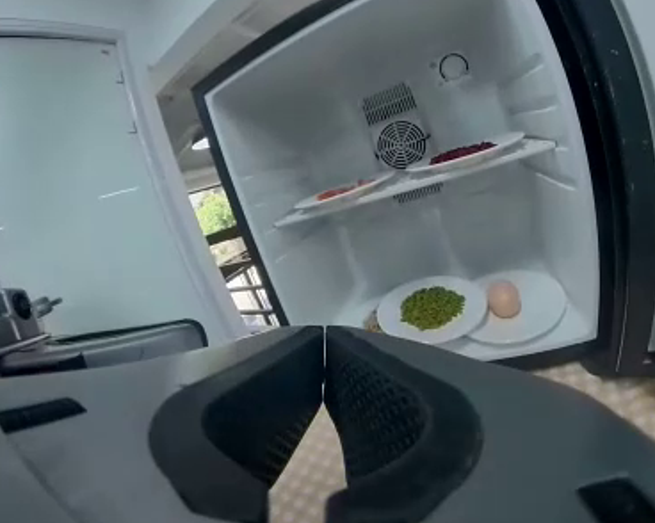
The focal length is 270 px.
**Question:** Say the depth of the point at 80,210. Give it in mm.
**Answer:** About 978mm.

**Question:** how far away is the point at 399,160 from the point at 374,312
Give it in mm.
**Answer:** About 251mm.

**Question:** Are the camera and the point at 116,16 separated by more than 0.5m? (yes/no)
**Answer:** Yes.

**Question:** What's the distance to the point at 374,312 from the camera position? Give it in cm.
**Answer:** About 44.5cm.

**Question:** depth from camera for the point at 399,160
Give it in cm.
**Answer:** About 41.2cm.

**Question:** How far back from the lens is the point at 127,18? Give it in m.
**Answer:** About 1.018m.

